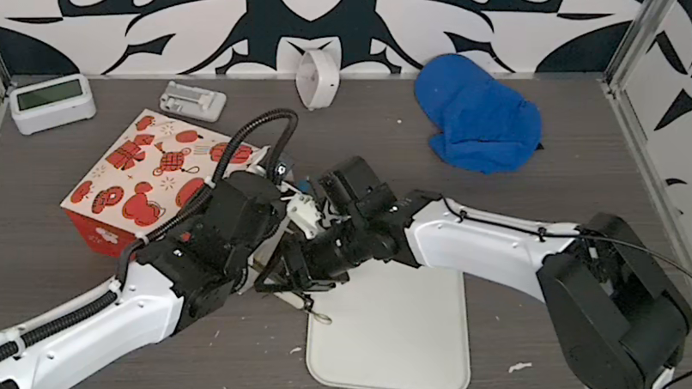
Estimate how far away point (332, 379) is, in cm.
86.2
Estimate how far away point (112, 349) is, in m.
0.541
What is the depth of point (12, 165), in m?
1.144
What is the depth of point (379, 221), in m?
0.721
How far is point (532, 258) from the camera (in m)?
0.550
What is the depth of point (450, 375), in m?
0.864
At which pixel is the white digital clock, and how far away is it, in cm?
(34, 108), 112.2 cm
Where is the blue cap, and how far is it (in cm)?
(485, 124), 114.7 cm
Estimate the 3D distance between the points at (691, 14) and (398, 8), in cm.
47.6
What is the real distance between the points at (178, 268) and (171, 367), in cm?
34.1
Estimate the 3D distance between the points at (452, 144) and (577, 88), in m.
0.337
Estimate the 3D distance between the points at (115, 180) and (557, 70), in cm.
86.0
